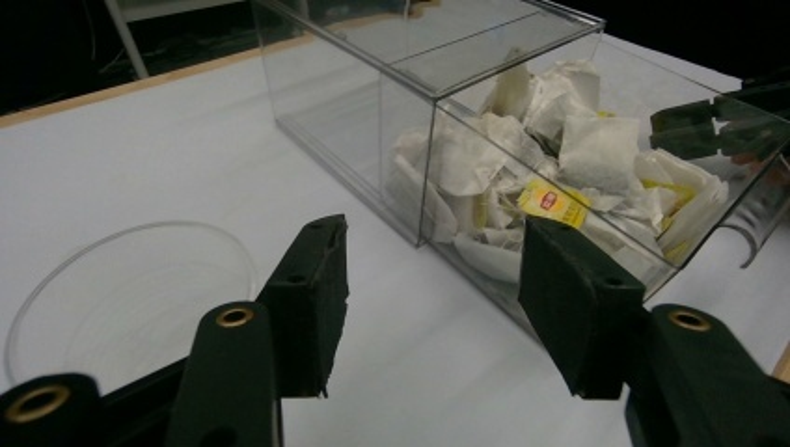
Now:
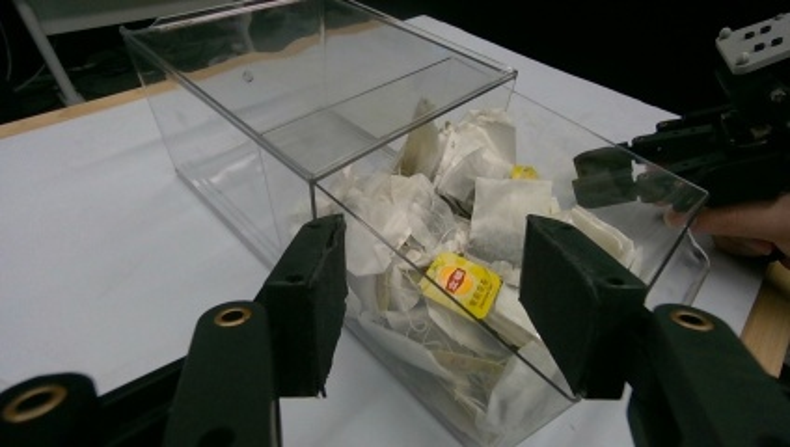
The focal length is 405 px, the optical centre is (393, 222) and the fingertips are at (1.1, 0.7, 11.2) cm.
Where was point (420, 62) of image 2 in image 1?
[509, 16]
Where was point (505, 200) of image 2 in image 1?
[593, 136]
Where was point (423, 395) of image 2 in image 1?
[511, 307]
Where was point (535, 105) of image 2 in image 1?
[622, 52]
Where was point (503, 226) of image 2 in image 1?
[592, 158]
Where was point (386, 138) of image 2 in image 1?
[492, 70]
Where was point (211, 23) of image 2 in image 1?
out of view
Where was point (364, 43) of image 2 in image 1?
[450, 5]
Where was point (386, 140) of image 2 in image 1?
[488, 74]
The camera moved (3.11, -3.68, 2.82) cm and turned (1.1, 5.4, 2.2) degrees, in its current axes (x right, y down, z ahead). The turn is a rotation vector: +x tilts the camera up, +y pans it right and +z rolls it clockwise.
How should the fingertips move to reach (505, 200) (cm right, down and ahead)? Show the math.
Same point in image 1: (593, 136)
Lens distortion: small
Corrected for the turn = (593, 136) rotated by (-1.1, -5.4, -2.2) degrees = (544, 141)
Disparity in y = 141 - 200 = -59 px
Pixels from centre = 141 - 222 = -81 px
Depth = (focal length * move down - pixels from centre * move ahead) / disparity = (405 * (-3.68) - (-81) * 2.82) / (-59) = (-1490.4 - (-228.42)) / (-59) = -1261.98 / (-59) = 21.4 cm
Right of the camera = (x - centre x) * depth / focal length = (505 - 393) * 21.4 / 405 = 5.9 cm
Down from the camera = (y - centre y) * depth / focal length = (200 - 222) * 21.4 / 405 = -1.2 cm
From the fingertips = (right, down, depth) - fingertips = (5.9, -1.2, 21.4) - (1.1, 0.7, 11.2) = (4.8, -1.9, 10.2) cm
Would the fingertips close on that exact spot? no
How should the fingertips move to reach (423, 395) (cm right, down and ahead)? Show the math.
Same point in image 1: (511, 307)
Lens distortion: small
Corrected for the turn = (511, 307) rotated by (-1.1, -5.4, -2.2) degrees = (474, 309)
Disparity in y = 309 - 395 = -86 px
Pixels from centre = 309 - 222 = 87 px
Depth = (focal length * move down - pixels from centre * move ahead) / disparity = (405 * (-3.68) - 87 * 2.82) / (-86) = (-1490.4 - 245.34) / (-86) = -1735.74 / (-86) = 20.2 cm
Right of the camera = (x - centre x) * depth / focal length = (423 - 393) * 20.2 / 405 = 1.5 cm
Down from the camera = (y - centre y) * depth / focal length = (395 - 222) * 20.2 / 405 = 8.6 cm
From the fingertips = (right, down, depth) - fingertips = (1.5, 8.6, 20.2) - (1.1, 0.7, 11.2) = (0.4, 7.9, 9.0) cm
Would the fingertips close on that exact spot? no
